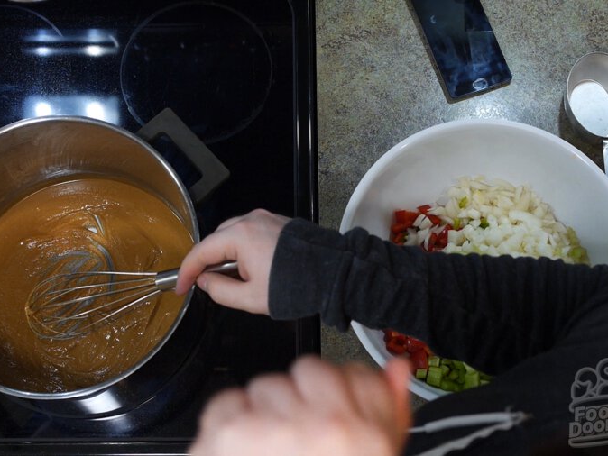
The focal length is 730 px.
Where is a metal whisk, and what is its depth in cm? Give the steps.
Pixel: (94, 297)
Edges: (25, 315), (234, 263)
Size in pixels = sqrt((234 - 25)^2 + (315 - 263)^2) = 215 px
True size ≈ 19.2 cm
Depth = focal length * true size / size in pixels = 730 * 19.2 / 215 = 65.2 cm
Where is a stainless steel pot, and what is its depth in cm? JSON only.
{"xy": [10, 183], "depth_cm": 68.1}
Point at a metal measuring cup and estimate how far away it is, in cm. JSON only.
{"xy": [603, 108], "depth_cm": 69.5}
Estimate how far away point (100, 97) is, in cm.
69.8
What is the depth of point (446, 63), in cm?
70.2
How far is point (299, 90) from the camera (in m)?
0.684
